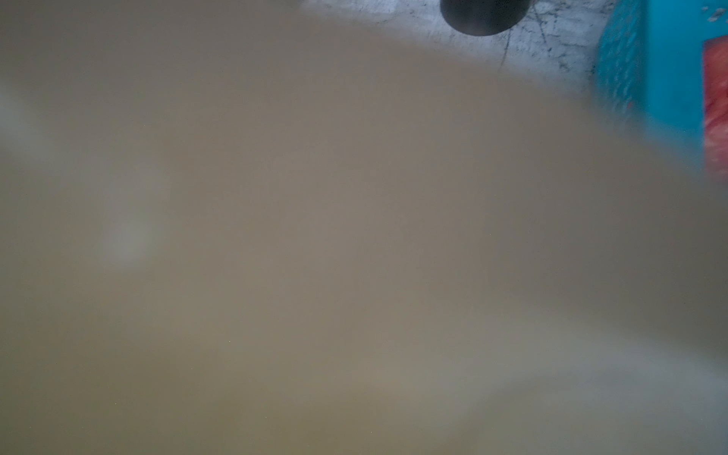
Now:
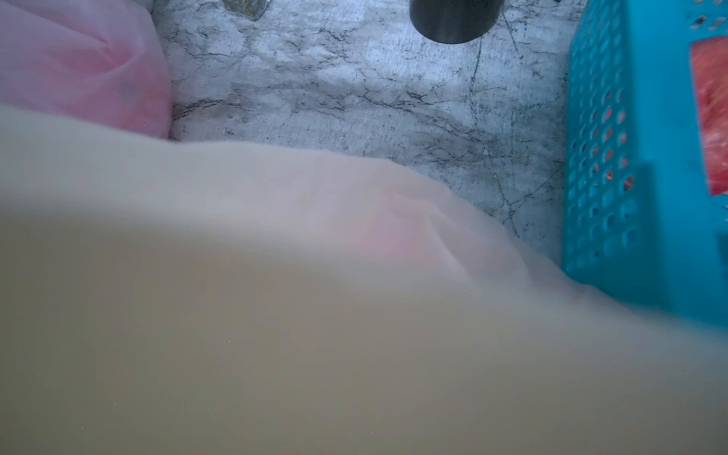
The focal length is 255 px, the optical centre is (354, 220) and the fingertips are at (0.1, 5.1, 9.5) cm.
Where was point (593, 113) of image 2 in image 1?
[615, 104]
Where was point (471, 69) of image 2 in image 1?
[498, 61]
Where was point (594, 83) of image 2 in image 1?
[619, 76]
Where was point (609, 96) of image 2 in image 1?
[631, 87]
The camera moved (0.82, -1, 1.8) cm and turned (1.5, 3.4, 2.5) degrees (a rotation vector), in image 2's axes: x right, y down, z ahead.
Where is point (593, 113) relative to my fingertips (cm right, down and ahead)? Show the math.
Match in image 1: (615, 104)
Lens distortion: small, but non-square pixels can throw off triangulation
Depth ~ 14.5 cm
Right of the camera ~ 13.7 cm
Down from the camera ~ -5.7 cm
From the fingertips = (right, down, depth) - fingertips = (13.7, -5.7, 14.5) - (0.1, 5.1, 9.5) = (13.6, -10.8, 5.0) cm
Is that point where the fingertips would close? no
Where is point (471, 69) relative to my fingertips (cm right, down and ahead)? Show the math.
Match in image 1: (498, 61)
Lens distortion: small
Without the rotation = (498, 61) rotated by (-1.5, -3.4, -2.5) degrees = (470, 69)
Parallax in x = 470 - 471 = -1 px, too small to triangulate
Depth ~ 21.7 cm
Right of the camera ~ 10.0 cm
Down from the camera ~ -12.0 cm
From the fingertips = (right, down, depth) - fingertips = (10.0, -12.0, 21.7) - (0.1, 5.1, 9.5) = (9.9, -17.1, 12.2) cm
Is that point where the fingertips would close? no
